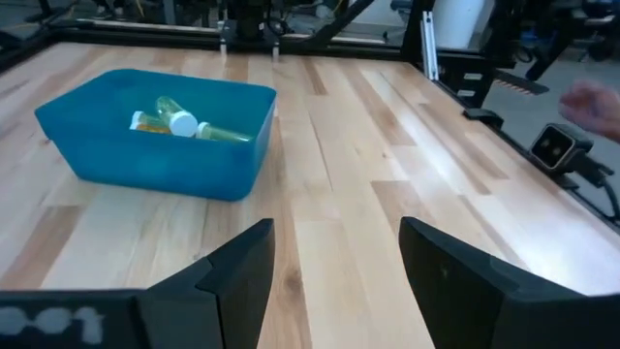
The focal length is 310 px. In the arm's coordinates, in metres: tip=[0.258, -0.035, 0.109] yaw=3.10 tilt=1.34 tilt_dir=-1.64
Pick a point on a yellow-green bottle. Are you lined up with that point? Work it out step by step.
Yellow-green bottle: pixel (177, 117)
Spot straight below the gripper: below the picture
Gap right in the picture ≈ -0.136 m
Gap up in the picture ≈ 0.203 m
Picture right, in the arm's axes = (cos(yaw), sin(yaw)) = (cos(3.10), sin(3.10)) = (-0.999, 0.042)
Picture up, in the arm's axes = (-sin(yaw), cos(yaw)) = (-0.042, -0.999)
Move = gap right · picture right + gap up · picture up = -0.136 · (-0.999, 0.042) + 0.203 · (-0.042, -0.999) = (0.127, -0.209) m
Target = tip + move = (0.258, -0.035) + (0.127, -0.209) = (0.385, -0.244) m
Distance to move = √(0.127² + (-0.209)²) = 0.245 m
Lined up (within 0.02 m)? 0.245 ≥ 0.02, so no
